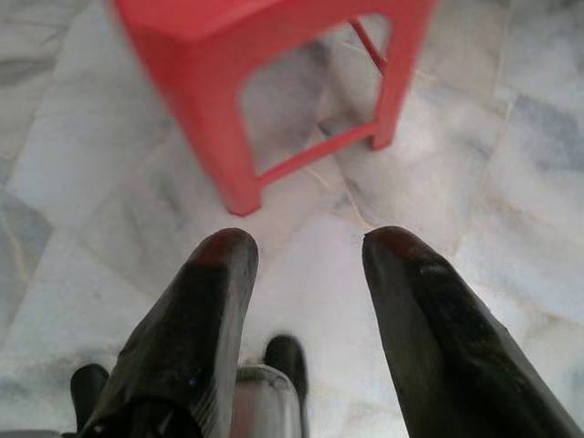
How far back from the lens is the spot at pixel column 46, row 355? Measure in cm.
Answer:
It's 65.8 cm away.
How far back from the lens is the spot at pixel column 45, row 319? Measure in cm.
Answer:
It's 66.7 cm away.
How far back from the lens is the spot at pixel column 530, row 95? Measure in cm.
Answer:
It's 68.4 cm away.
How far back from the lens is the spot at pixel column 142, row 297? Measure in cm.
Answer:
It's 66.3 cm away.
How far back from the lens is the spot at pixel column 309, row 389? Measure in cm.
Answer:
It's 61.9 cm away.
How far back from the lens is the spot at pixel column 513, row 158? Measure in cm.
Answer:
It's 66.6 cm away.
